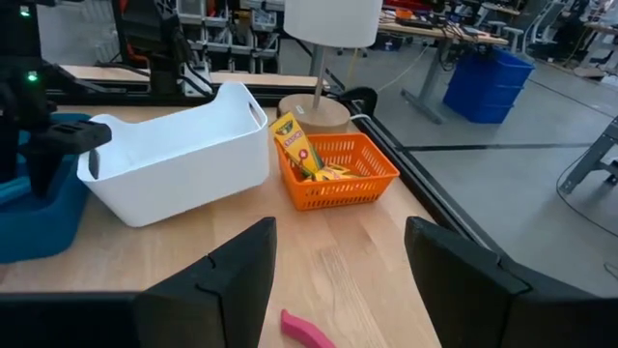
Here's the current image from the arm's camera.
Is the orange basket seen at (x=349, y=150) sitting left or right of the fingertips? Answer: I'm going with right.
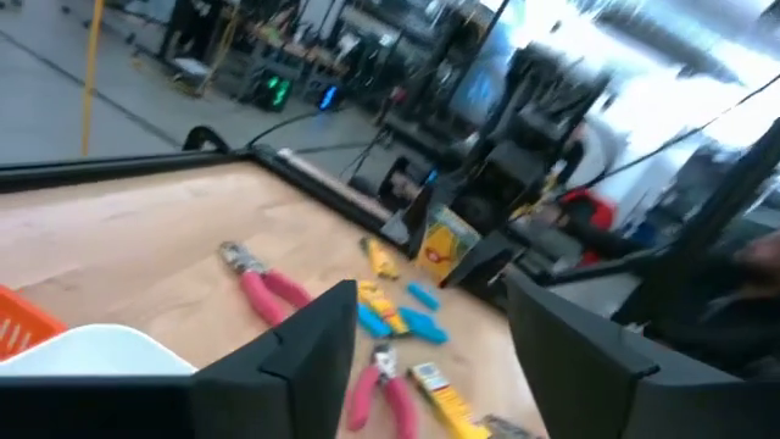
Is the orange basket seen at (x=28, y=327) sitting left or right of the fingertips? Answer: I'm going with left.
